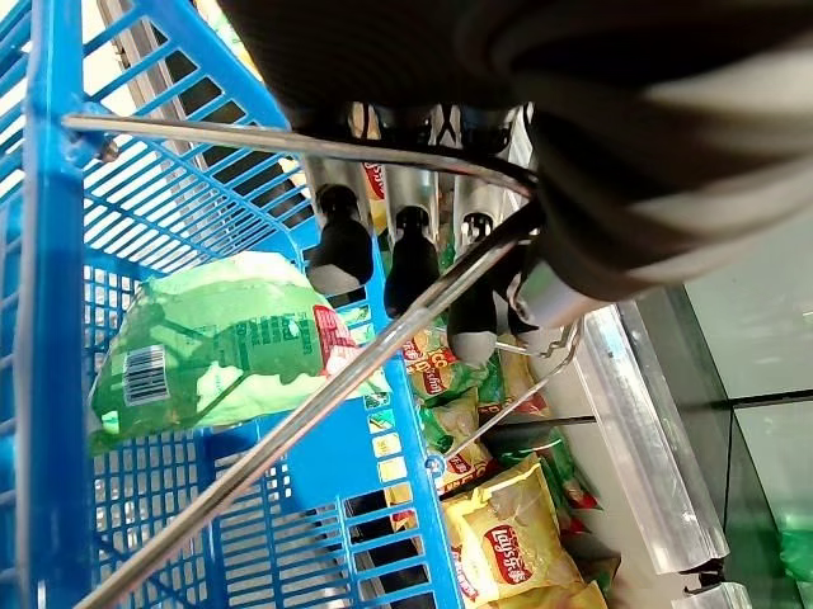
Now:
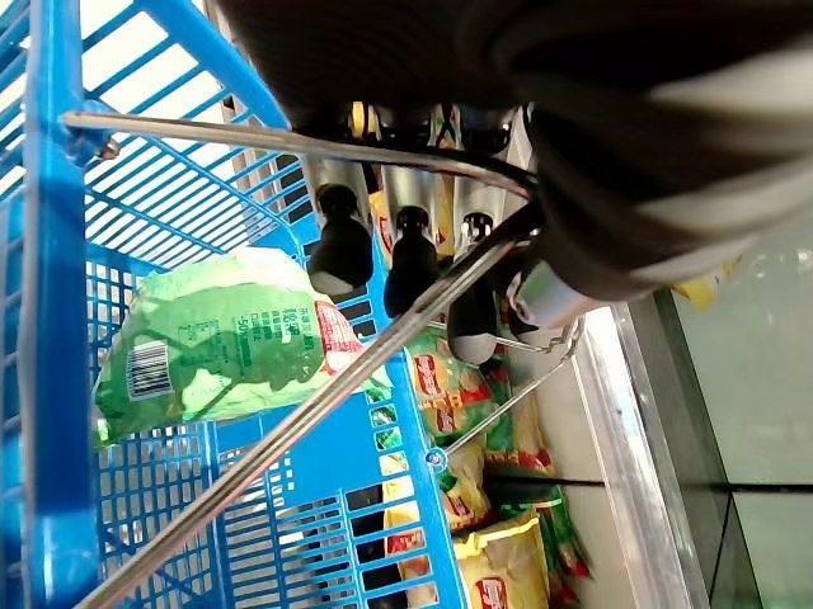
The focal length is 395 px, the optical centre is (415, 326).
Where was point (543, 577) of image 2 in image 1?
[551, 517]
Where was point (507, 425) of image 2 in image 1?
[497, 376]
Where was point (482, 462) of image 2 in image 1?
[476, 417]
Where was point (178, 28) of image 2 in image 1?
moved
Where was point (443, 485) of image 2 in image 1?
[440, 445]
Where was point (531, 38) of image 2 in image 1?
on the gripper
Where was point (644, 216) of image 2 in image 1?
on the gripper
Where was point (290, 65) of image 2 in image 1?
on the gripper
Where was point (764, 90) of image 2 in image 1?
on the gripper
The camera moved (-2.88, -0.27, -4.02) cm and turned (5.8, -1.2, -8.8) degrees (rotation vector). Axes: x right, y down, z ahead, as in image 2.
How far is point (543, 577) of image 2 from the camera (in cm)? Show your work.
Same point in image 1: (551, 517)
Lens distortion: small
Without the rotation = (551, 517) rotated by (-5.8, 1.2, 8.8) degrees = (533, 592)
Disparity in y = 592 − 577 = 15 px
Pixels from centre = 592 − 326 = 266 px
Depth = (focal length × move down − pixels from centre × move ahead) / disparity = (395 × (-0.27) − 266 × (-4.02)) / 15 = (-106.65 − (-1069.32)) / 15 = 962.67 / 15 = 64.2 cm
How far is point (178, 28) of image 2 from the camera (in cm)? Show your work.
Same point in image 1: it moved, so can't triangulate
Estimated depth ≈ 17.0 cm
